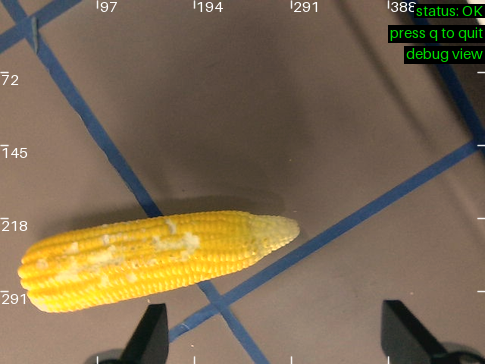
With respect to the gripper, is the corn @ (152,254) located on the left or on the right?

left

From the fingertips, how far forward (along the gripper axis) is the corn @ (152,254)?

about 0.062 m

